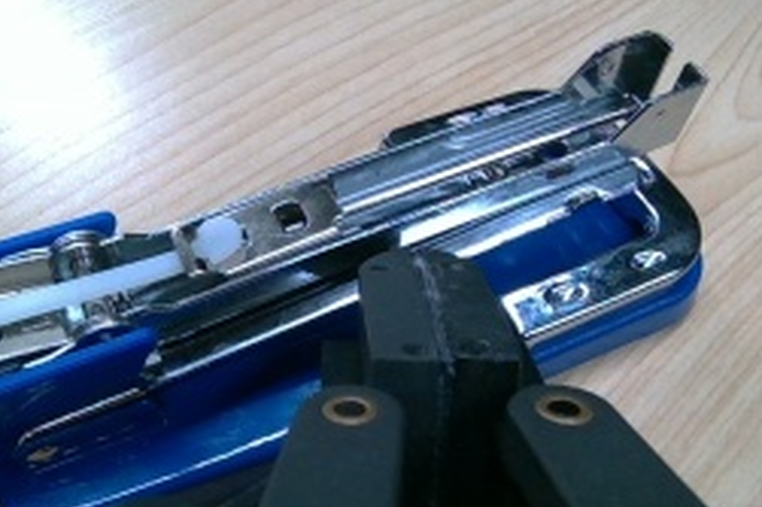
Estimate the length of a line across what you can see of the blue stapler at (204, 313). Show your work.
Physical size ≈ 4.0 cm
Edge pixels: (176, 225), (253, 468)
Size in pixels = √((253 - 176)² + (468 - 225)²) = 255 px
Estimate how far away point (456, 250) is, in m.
0.111
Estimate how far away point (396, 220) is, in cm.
10.8
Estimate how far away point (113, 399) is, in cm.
10.2
